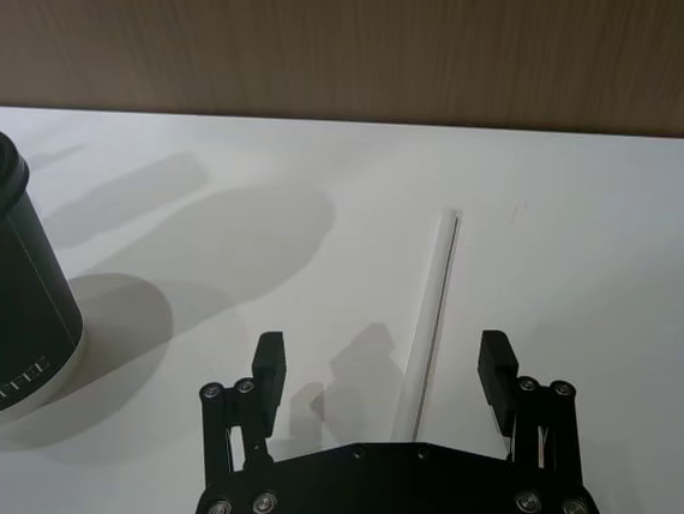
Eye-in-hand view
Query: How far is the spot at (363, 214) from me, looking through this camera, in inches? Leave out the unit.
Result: 11.1
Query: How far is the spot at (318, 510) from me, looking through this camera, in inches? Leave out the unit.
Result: 4.0
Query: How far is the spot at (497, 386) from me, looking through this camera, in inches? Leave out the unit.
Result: 5.9
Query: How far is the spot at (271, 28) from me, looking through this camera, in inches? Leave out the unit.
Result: 12.8
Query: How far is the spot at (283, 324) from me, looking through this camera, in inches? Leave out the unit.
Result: 8.9
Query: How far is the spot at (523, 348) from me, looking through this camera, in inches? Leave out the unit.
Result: 8.3
